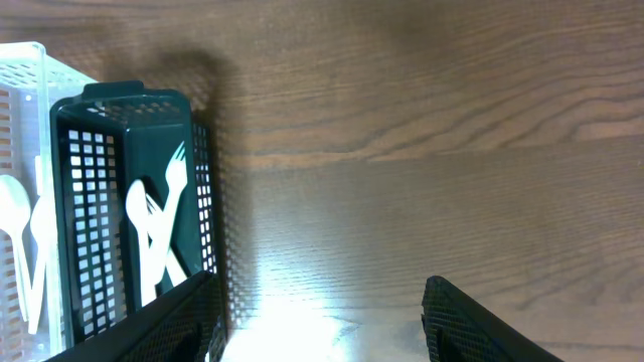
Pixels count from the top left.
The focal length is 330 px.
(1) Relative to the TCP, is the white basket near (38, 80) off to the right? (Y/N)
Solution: N.
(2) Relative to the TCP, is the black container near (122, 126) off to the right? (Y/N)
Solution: N.
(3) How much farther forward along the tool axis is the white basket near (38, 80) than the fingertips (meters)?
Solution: Around 0.224 m.
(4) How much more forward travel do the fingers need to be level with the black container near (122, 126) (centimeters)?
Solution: Around 27.3 cm.
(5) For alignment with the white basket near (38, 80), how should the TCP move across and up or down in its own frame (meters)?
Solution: Left by 0.250 m; up by 0.032 m.
